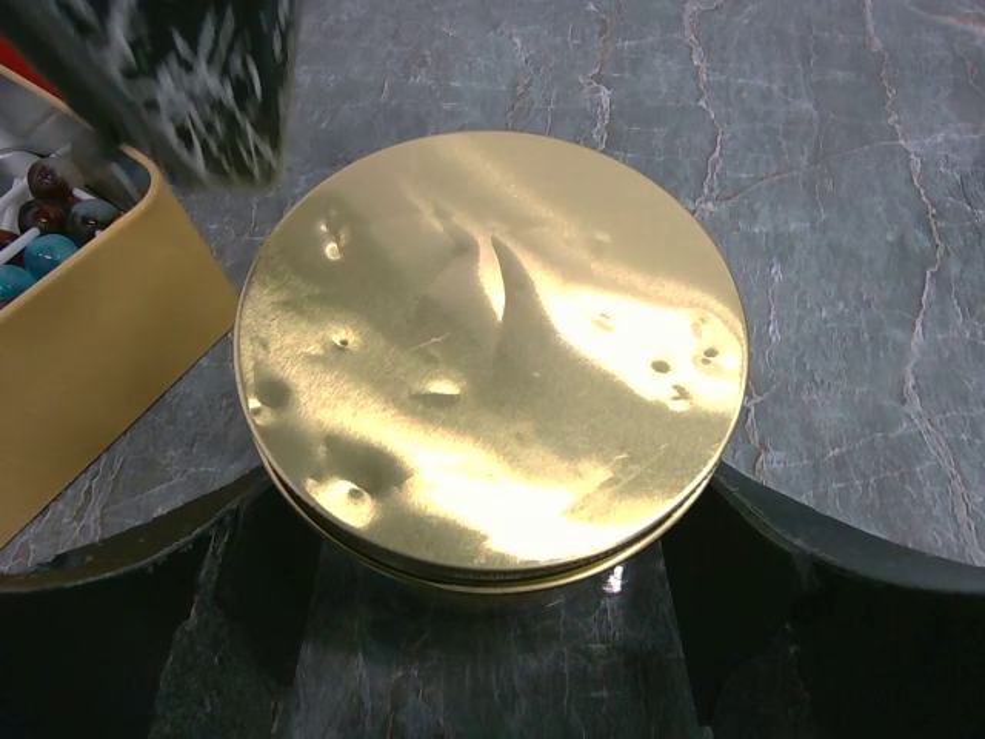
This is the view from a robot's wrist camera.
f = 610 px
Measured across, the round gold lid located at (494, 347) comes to 78 mm.
